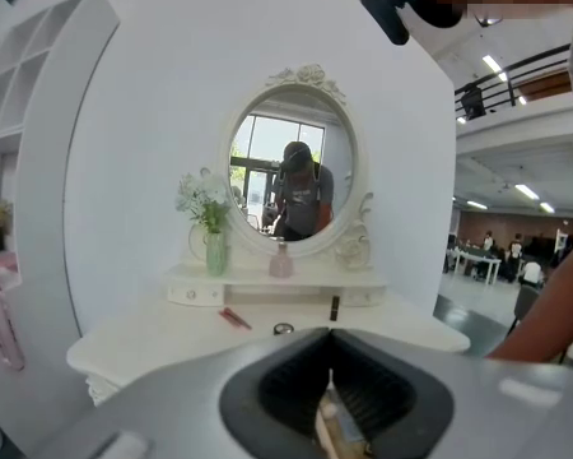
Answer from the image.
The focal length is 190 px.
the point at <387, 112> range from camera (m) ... 0.70
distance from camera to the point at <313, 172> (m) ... 0.70
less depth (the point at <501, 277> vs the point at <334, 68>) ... point at <334, 68>
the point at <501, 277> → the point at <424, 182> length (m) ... 6.30
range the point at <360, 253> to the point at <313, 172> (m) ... 0.37
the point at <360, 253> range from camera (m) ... 0.72
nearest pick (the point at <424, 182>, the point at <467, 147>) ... point at <424, 182>
